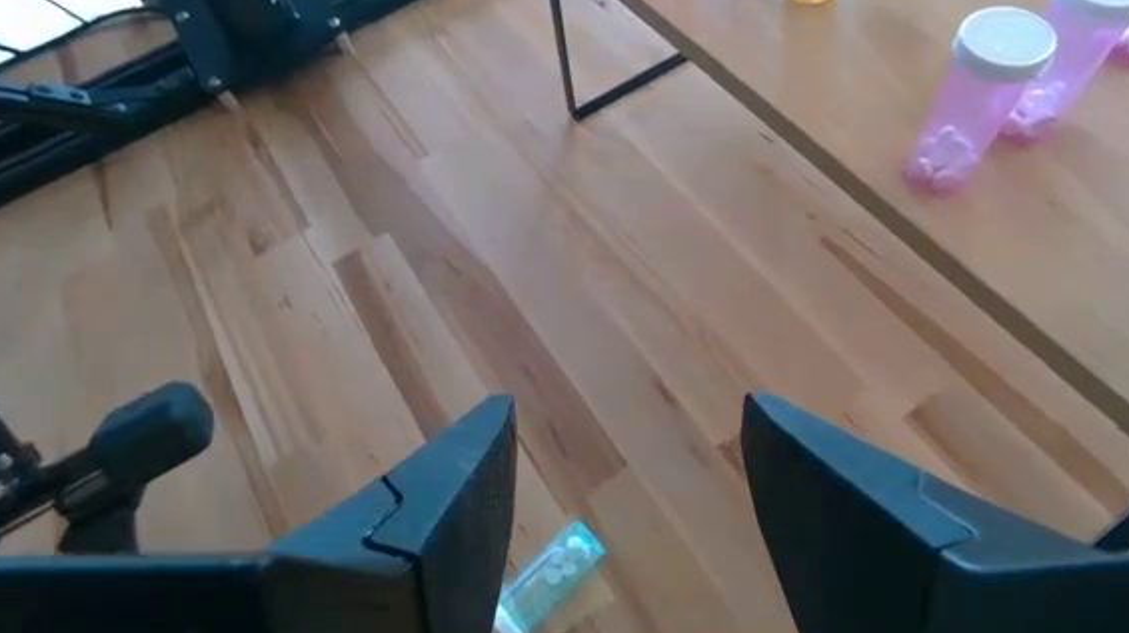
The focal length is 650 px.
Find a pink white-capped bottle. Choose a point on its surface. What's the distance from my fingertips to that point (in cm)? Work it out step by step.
Where the fingertips would meet: at (642, 420), depth ≈ 10.9 cm
Pink white-capped bottle: at (1008, 40), depth ≈ 19.0 cm
Forward = object depth - fingertip depth = 19.0 - 10.9 = 8.1 cm
Right of the fingertips ≈ 11.6 cm
Down from the fingertips ≈ -9.8 cm
Total distance = √(forward² + right² + down²) = √(8.1² + 11.6² + (-9.8)²) = 17.2 cm
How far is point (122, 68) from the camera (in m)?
0.549
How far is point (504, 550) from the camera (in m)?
0.094
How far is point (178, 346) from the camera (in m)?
0.423
